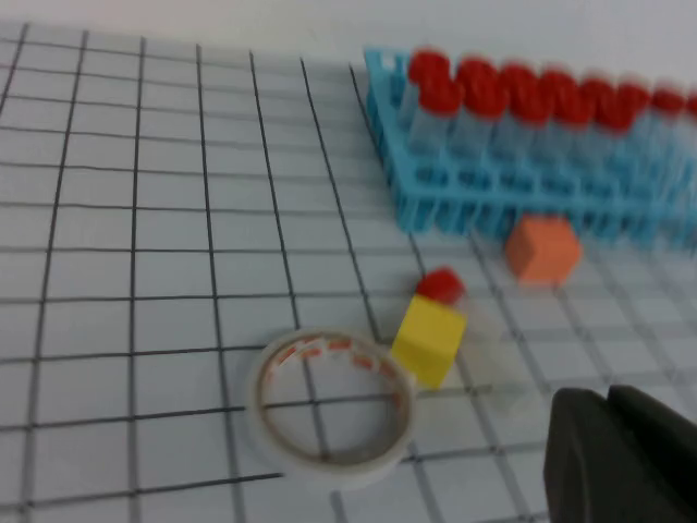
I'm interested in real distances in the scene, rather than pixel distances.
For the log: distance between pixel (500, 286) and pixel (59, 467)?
Pixel (500, 286) and pixel (59, 467) sit about 29.1 cm from each other.
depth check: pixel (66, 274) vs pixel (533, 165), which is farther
Looking at pixel (66, 274) and pixel (533, 165), the one further back is pixel (533, 165).
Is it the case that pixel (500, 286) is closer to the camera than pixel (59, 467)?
Nope
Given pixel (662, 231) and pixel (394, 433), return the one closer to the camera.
Of pixel (394, 433) and pixel (662, 231), the one nearer the lens is pixel (394, 433).
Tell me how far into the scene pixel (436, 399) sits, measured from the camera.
The camera sees pixel (436, 399) at a depth of 37.8 cm.
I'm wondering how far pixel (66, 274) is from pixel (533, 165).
Pixel (533, 165) and pixel (66, 274) are 32.0 cm apart.
